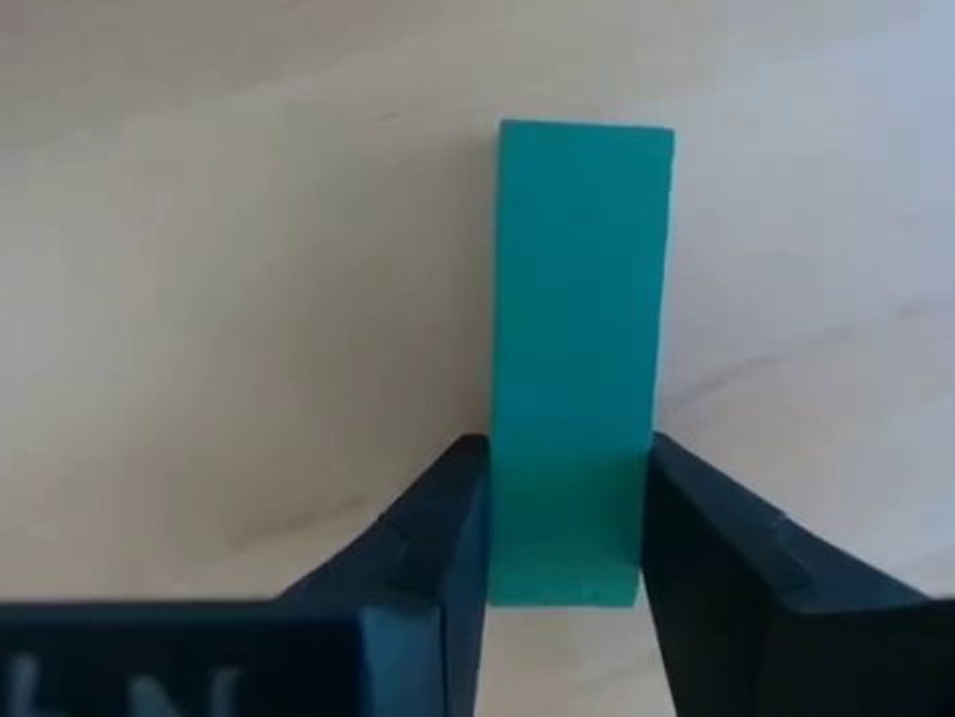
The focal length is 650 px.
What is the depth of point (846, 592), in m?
0.058
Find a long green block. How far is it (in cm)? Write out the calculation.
Location: (581, 172)
Opposite edges: (561, 604), (587, 126)
Size in pixels = √((587 - 561)² + (604 - 126)²) = 479 px
Actual size ≈ 6.7 cm
Depth = focal length × actual size / size in pixels = 650 × 6.7 / 479 = 9.1 cm
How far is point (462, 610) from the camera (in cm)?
6.6
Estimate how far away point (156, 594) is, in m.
0.105
